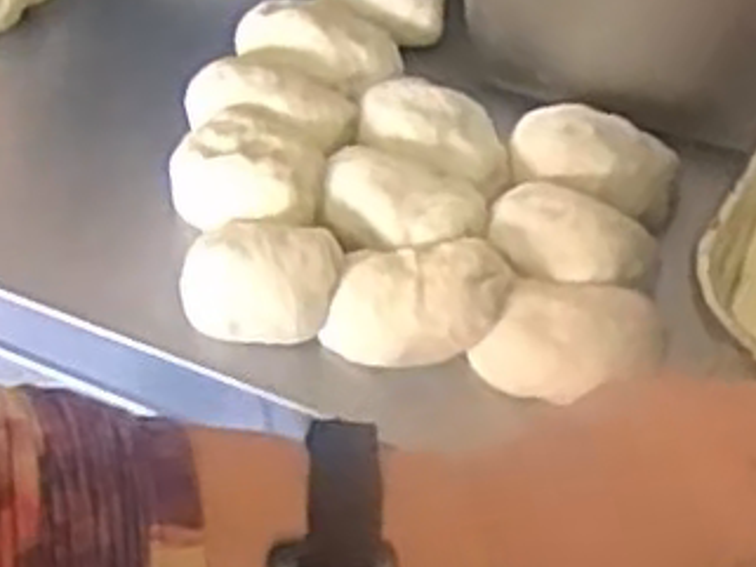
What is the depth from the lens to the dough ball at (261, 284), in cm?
68.8
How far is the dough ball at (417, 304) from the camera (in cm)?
66.8
